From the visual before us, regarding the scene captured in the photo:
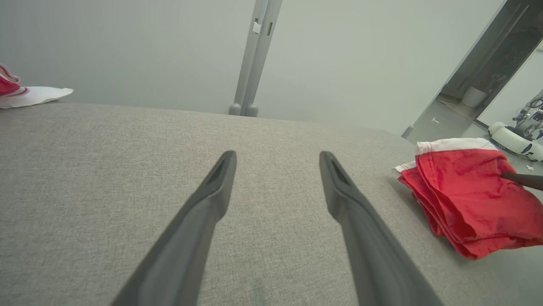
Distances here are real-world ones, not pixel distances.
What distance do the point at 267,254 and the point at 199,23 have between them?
0.555m

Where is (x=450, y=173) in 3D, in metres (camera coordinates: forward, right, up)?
(0.299, 0.266, -0.041)

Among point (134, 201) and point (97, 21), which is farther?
point (97, 21)

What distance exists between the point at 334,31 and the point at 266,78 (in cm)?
26.4

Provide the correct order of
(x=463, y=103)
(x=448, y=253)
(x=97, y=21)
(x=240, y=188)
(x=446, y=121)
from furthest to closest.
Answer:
1. (x=463, y=103)
2. (x=446, y=121)
3. (x=97, y=21)
4. (x=448, y=253)
5. (x=240, y=188)

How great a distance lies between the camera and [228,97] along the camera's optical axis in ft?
2.208

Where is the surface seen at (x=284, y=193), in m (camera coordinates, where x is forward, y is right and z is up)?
(0.244, 0.016, -0.056)

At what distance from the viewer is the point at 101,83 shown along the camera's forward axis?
0.520m

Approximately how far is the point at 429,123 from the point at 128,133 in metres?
2.912

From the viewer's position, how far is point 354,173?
0.325 meters

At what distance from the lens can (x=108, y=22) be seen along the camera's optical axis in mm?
451

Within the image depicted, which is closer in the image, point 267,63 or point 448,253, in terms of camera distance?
point 448,253

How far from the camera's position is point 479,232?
0.773 feet

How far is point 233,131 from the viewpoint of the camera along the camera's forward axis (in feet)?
1.075

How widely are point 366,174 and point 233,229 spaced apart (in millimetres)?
241

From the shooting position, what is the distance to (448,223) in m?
0.259

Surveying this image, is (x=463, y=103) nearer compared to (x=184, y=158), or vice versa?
(x=184, y=158)

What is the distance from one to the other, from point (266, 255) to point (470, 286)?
9.95 inches

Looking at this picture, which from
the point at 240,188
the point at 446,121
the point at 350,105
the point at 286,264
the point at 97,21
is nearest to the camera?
the point at 286,264

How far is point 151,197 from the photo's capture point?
0.627ft

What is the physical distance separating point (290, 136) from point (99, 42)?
501 mm

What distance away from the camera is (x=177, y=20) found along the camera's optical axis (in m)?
0.497

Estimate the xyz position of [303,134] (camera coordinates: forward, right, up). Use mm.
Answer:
(393, 61, 22)
